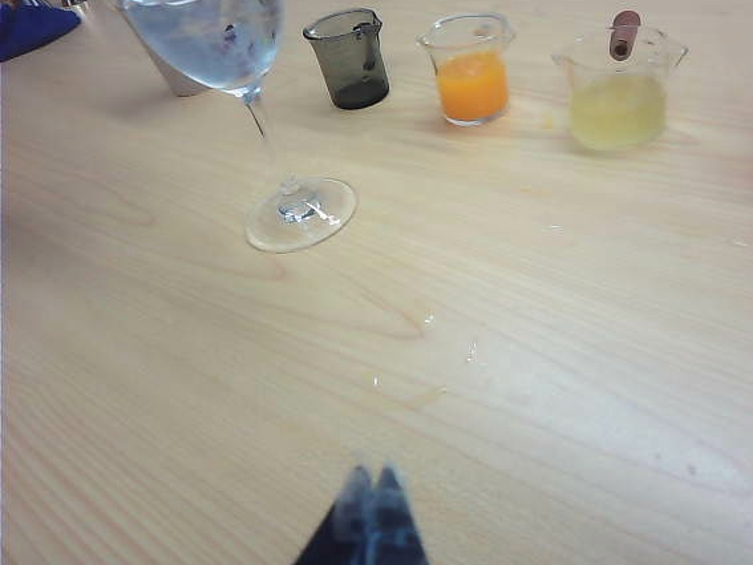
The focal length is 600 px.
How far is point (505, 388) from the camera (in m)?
0.263
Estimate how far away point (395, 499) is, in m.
0.233
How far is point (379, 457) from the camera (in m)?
0.250
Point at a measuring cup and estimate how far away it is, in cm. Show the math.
Pixel: (618, 89)
Edge pixels: (570, 99), (671, 72)
Apparent size = sqrt((671 - 570)^2 + (99 - 72)^2) = 105 px
Real size: about 6.5 cm
Depth = focal length * real size / apparent size = 600 * 6.5 / 105 = 37.1 cm
